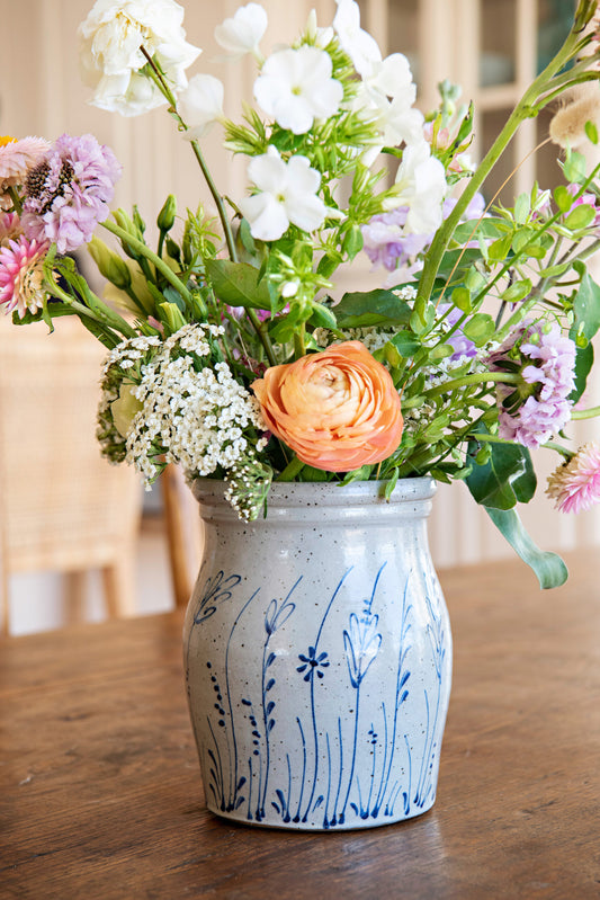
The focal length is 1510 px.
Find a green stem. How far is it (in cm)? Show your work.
Location: (214, 195)
Endpoints: (142, 46), (275, 364)
Apparent size = sqrt((275 - 142)^2 + (364 - 46)^2) = 345 px
Real size ≈ 17.0 cm
Depth = focal length * real size / apparent size = 1510 * 17.0 / 345 = 74.4 cm
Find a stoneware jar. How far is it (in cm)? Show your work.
Location: (319, 657)
Endpoints: (315, 829), (322, 484)
Apparent size = sqrt((322 - 315)^2 + (829 - 484)^2) = 345 px
Real size ≈ 18.1 cm
Depth = focal length * real size / apparent size = 1510 * 18.1 / 345 = 79.2 cm
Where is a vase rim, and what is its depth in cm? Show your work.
Location: (329, 491)
Endpoints: (191, 489), (435, 491)
Apparent size = sqrt((435 - 191)^2 + (491 - 489)^2) = 244 px
Real size ≈ 12.6 cm
Depth = focal length * real size / apparent size = 1510 * 12.6 / 244 = 78.0 cm
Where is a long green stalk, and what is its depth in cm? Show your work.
Location: (491, 161)
Endpoints: (419, 294), (572, 33)
Apparent size = sqrt((572 - 419)^2 + (294 - 33)^2) = 303 px
Real size ≈ 14.6 cm
Depth = focal length * real size / apparent size = 1510 * 14.6 / 303 = 72.8 cm
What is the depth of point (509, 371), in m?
0.779
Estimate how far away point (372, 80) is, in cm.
71.2
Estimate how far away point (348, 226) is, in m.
0.729
